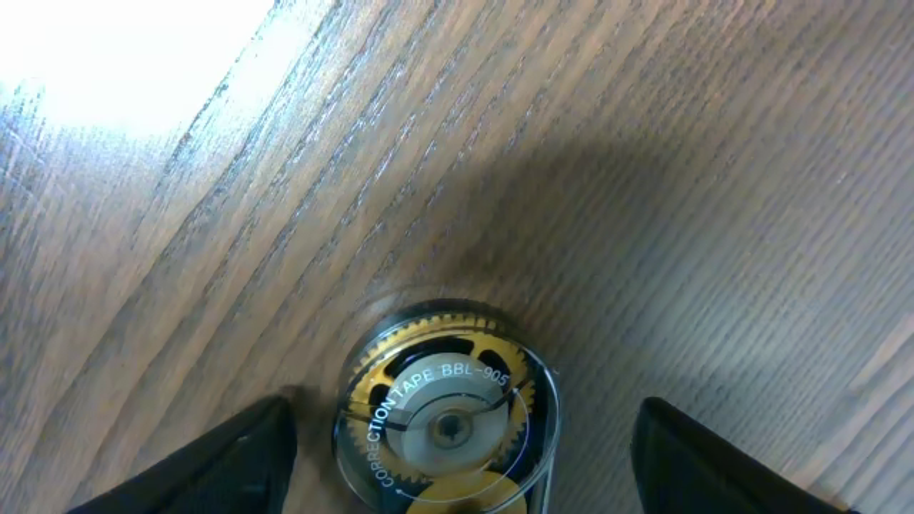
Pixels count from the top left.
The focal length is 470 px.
To line the gripper up with the tape located at x=444, y=407, it should move 2 millimetres to the left and 1 millimetre up.
The distance from the camera to the tape located at x=444, y=407 is 97 millimetres.
